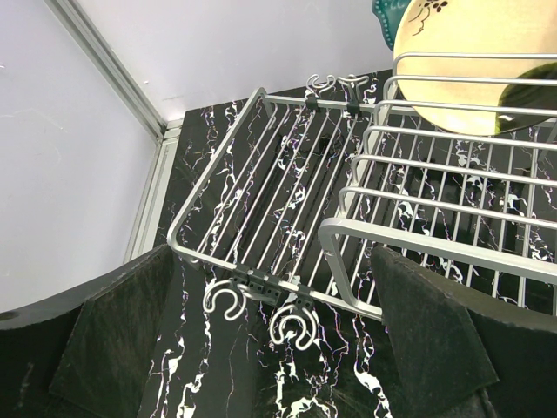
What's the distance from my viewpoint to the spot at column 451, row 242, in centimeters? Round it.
19 centimeters

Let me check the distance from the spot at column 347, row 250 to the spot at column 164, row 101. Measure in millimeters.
495 millimeters

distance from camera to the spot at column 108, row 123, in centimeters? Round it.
61 centimeters

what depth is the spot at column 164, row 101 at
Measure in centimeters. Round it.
70 centimeters

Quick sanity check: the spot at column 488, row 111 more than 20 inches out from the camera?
No

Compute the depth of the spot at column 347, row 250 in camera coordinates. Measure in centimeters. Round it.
46 centimeters

